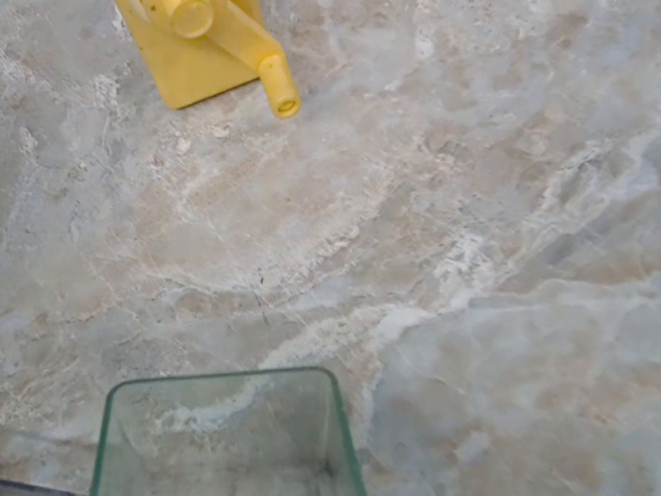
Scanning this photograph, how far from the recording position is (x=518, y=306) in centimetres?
18.6

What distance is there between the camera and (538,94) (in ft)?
0.72

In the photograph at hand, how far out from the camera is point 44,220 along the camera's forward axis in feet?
0.70

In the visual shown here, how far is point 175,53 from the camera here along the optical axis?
20.1 centimetres

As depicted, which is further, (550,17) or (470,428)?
(550,17)

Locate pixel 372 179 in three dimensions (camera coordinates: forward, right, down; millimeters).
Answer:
(209, 13, -23)

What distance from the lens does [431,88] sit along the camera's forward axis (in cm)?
22.4

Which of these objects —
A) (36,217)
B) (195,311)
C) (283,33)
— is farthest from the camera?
(283,33)

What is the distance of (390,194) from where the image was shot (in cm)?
20.6

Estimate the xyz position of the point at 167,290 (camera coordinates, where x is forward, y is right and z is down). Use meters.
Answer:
(0.197, -0.060, 0.014)

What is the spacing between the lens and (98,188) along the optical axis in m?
0.22

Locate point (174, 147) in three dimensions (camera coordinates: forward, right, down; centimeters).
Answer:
(22.3, -6.5, -3.8)

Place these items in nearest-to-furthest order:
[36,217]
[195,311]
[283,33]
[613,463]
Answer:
[613,463], [195,311], [36,217], [283,33]

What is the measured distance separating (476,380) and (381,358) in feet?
0.09

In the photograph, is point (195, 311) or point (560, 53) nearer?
point (195, 311)

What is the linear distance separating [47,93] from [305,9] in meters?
0.12

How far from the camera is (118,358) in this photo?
18.8 centimetres

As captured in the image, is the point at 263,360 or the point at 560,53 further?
the point at 560,53

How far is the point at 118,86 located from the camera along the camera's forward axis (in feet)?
0.79

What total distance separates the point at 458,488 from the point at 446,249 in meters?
0.07

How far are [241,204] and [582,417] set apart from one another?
127mm

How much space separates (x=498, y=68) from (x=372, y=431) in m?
0.14
